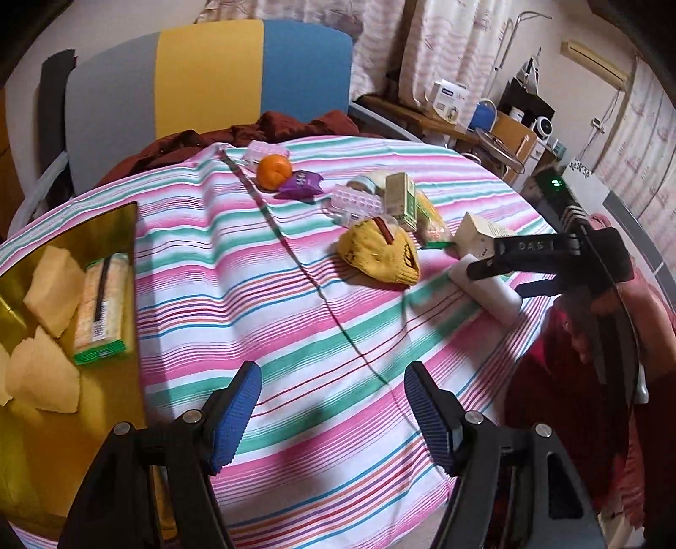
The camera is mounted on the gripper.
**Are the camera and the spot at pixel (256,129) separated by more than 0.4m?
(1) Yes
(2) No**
1

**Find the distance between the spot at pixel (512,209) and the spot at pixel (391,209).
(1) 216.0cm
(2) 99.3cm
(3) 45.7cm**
3

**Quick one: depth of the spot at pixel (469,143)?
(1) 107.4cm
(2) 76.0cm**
1

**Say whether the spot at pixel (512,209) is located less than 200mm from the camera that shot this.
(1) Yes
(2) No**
2

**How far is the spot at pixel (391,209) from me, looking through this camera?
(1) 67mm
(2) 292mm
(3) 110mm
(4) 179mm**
2

